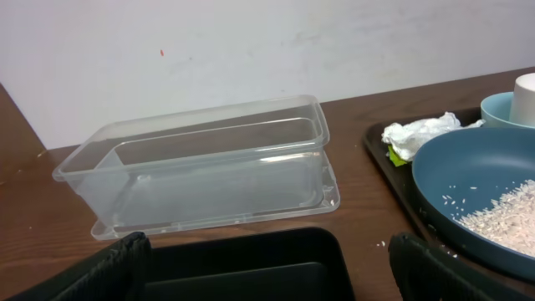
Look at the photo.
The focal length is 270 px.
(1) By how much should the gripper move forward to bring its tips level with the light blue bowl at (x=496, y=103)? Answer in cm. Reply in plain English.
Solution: Counting only the direction the gripper points, the light blue bowl is ahead of the jaw tips by 30.5 centimeters.
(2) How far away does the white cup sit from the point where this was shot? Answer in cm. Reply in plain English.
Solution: Looking through the camera, the white cup is about 32.7 centimeters away.
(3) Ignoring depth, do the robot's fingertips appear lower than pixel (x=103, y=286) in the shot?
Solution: Nope.
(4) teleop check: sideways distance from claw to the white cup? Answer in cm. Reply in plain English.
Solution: Lining my fingers up with the white cup takes a sideways move of 30.9 centimeters right.
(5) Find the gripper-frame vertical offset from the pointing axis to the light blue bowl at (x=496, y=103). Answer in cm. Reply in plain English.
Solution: The gripper's vertical error to the light blue bowl at (x=496, y=103), expressed in its own frame, is 3.5 centimeters down.
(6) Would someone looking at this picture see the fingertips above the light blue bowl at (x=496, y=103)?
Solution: Nope.
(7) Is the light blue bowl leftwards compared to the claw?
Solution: nope
